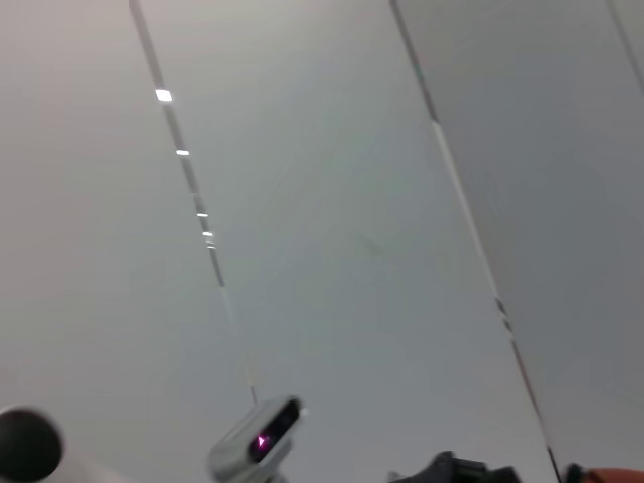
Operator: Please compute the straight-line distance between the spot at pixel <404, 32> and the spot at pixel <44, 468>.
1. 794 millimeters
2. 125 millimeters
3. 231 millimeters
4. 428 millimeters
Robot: 1. 794 millimeters
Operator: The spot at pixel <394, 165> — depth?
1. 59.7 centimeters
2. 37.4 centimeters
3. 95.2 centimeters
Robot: 3. 95.2 centimeters
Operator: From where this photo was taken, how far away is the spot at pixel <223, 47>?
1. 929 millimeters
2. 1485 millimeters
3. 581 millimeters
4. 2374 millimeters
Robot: 1. 929 millimeters
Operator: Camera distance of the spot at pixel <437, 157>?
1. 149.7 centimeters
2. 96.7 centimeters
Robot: 2. 96.7 centimeters
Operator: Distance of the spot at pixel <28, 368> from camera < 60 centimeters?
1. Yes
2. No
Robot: 2. No
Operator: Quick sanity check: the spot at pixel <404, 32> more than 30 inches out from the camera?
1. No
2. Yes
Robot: 2. Yes
